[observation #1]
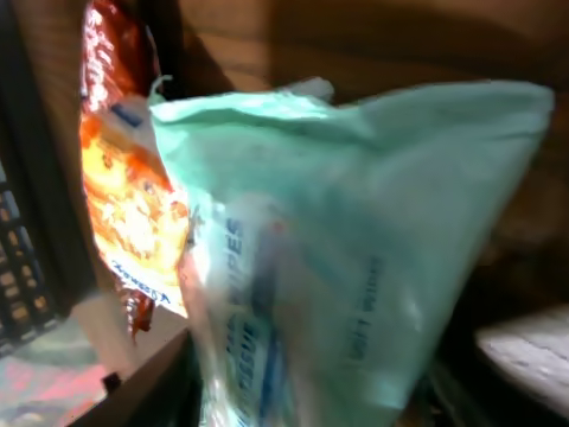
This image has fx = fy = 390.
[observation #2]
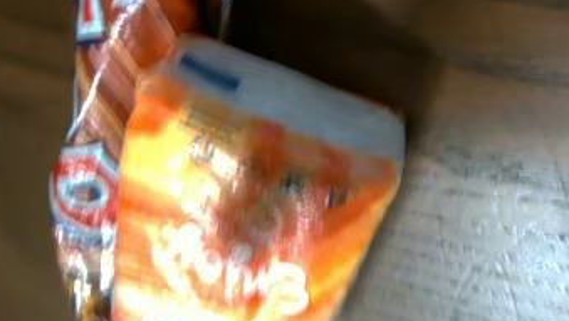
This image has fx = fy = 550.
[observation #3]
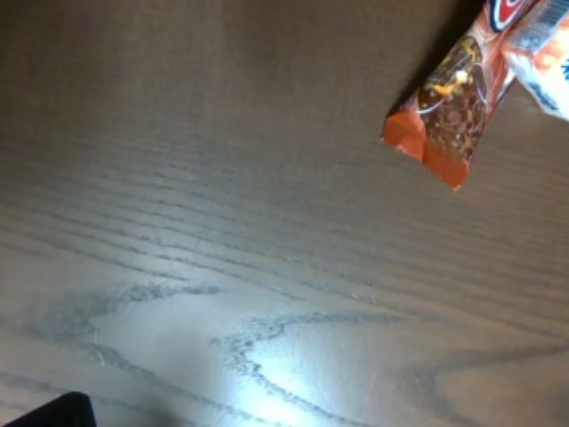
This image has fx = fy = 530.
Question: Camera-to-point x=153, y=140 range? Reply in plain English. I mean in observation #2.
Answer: About 3.9 inches.

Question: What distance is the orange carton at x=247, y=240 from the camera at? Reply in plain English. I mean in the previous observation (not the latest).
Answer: 4.0 inches.

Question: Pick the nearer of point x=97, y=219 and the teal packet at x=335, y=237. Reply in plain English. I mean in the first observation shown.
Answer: It looks like the teal packet at x=335, y=237 is nearer.

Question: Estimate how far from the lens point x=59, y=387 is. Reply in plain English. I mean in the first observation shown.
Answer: Estimated at 36.4 inches.

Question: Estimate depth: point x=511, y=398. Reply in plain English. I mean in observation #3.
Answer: It's 12.2 inches away.

